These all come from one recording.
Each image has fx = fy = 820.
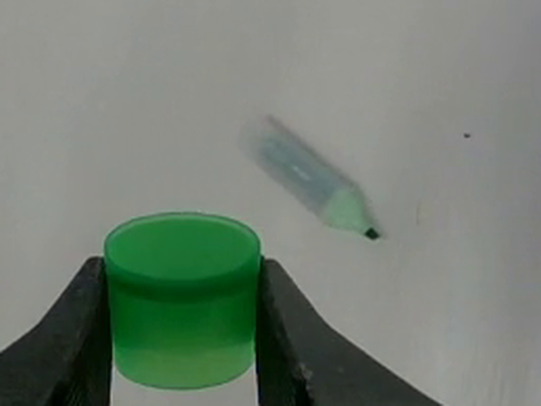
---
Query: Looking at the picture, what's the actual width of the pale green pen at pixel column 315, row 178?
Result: 0.027 m.
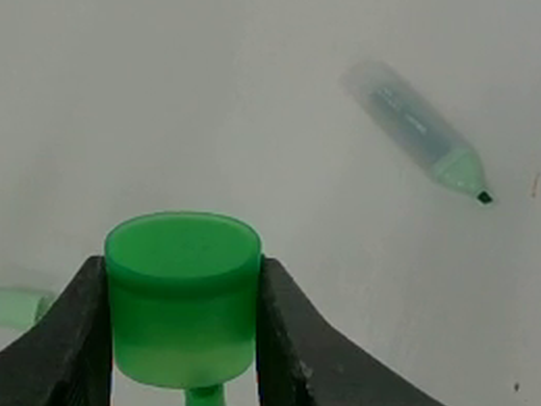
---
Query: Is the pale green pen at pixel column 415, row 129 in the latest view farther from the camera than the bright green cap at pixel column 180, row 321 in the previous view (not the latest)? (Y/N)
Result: Y.
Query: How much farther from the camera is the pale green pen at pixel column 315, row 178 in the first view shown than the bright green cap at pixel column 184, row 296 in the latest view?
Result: 0.302 m.
